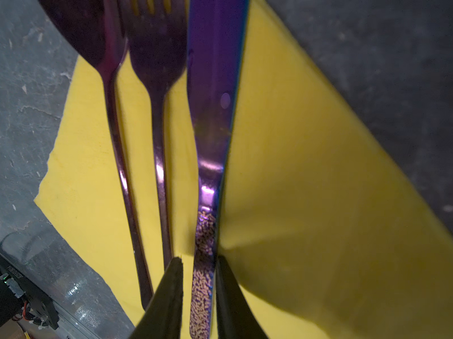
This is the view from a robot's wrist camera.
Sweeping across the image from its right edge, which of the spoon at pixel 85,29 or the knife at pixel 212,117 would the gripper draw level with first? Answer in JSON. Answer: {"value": "the knife"}
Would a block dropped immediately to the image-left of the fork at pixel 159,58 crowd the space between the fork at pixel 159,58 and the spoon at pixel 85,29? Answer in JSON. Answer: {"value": "yes"}
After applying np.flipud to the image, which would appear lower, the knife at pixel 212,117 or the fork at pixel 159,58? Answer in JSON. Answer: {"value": "the fork"}
